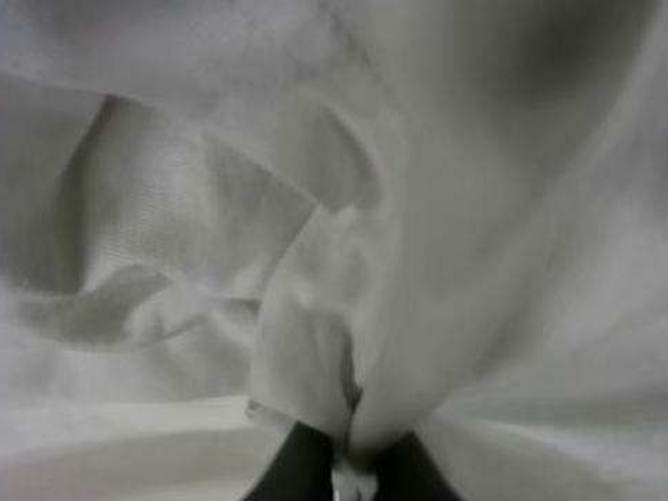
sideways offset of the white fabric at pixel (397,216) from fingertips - right by 0.7 centimetres
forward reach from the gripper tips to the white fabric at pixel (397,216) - 0.9 centimetres
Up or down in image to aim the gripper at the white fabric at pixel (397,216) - up
